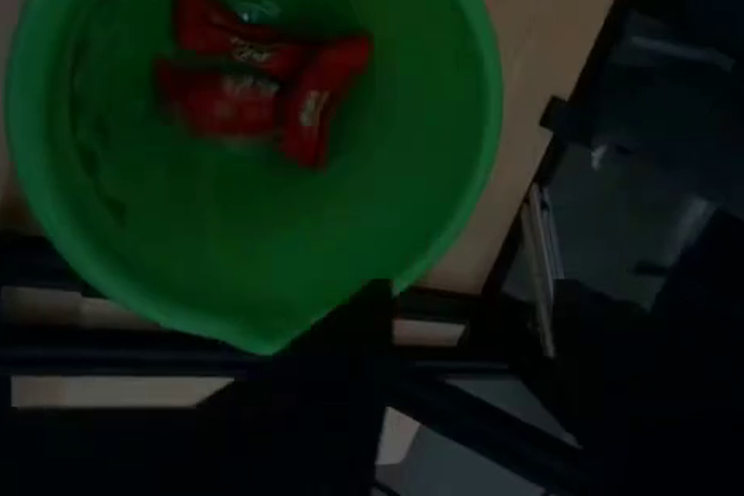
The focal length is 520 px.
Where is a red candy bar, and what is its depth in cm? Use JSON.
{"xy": [214, 34], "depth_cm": 25.0}
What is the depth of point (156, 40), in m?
0.249
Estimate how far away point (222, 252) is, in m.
0.223
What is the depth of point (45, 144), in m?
0.147
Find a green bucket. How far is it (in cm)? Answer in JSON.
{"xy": [228, 240], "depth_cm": 23.5}
